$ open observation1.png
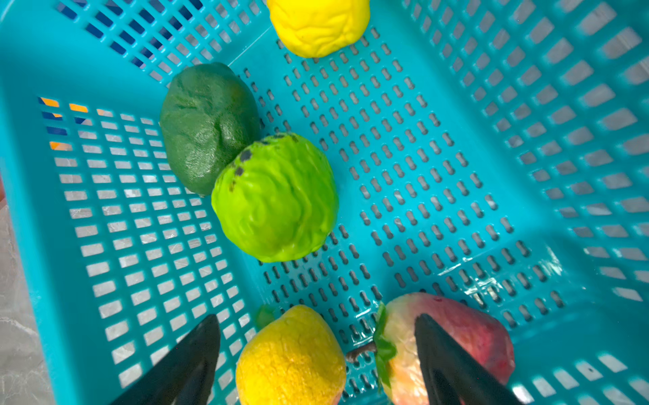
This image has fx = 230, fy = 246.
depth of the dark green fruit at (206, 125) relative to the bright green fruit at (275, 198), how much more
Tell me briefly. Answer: Close to 2.1 centimetres.
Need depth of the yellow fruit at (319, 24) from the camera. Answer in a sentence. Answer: I'd estimate 13.5 centimetres.
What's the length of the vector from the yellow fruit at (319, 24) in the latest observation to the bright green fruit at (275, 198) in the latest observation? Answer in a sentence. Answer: My estimate is 10.0 centimetres.
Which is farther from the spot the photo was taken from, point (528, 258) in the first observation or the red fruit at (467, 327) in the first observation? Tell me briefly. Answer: Point (528, 258) in the first observation, by depth.
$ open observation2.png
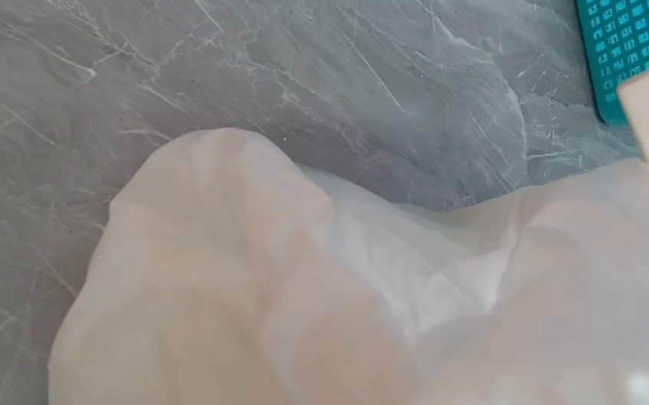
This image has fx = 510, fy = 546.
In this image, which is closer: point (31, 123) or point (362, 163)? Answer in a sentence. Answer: It looks like point (31, 123) is nearer.
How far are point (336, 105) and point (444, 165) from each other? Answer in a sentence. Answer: I get 8.8 centimetres.
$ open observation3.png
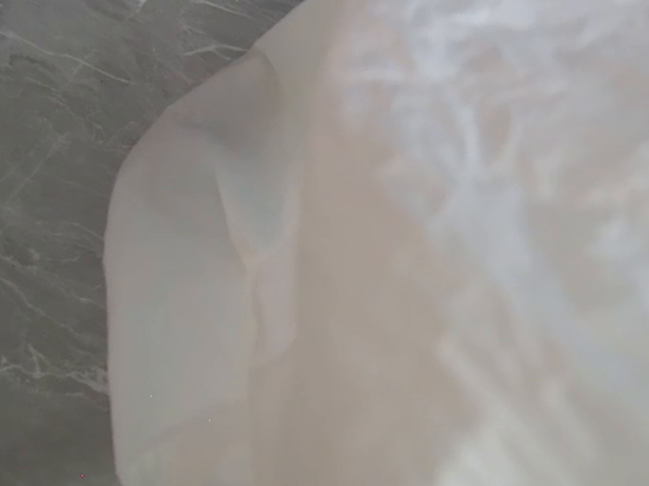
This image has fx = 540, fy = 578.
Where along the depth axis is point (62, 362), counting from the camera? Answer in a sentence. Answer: Its depth is about 22.8 centimetres.
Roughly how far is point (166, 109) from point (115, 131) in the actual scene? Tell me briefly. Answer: 2.2 centimetres
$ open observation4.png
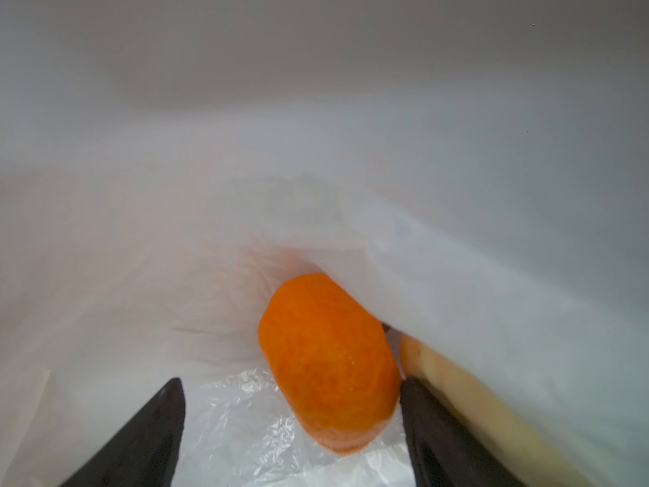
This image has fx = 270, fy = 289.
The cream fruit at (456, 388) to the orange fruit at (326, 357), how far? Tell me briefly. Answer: Around 3.8 centimetres, point to point.
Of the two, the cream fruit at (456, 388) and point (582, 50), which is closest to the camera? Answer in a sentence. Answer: The cream fruit at (456, 388) is closest.
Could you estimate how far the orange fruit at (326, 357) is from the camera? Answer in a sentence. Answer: Its depth is about 9.4 centimetres.
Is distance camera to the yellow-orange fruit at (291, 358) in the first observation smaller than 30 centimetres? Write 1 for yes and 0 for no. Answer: 1
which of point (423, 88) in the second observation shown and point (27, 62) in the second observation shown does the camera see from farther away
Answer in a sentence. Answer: The more distant is point (423, 88) in the second observation shown.
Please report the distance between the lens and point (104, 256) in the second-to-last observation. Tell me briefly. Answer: Estimated at 23.6 centimetres.
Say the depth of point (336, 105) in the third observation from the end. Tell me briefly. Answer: About 30.7 centimetres.
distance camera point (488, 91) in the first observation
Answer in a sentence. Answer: It's 12.4 centimetres away.
